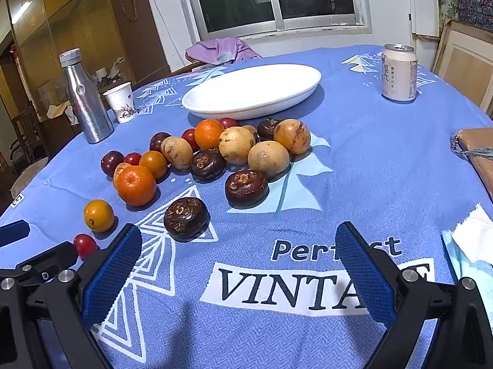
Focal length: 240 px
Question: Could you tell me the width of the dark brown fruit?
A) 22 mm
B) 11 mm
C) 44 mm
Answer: C

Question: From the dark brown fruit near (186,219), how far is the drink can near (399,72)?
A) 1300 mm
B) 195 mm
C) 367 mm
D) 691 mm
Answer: C

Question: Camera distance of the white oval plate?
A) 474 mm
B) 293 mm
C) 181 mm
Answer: A

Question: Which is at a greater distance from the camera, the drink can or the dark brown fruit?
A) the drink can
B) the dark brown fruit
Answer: A

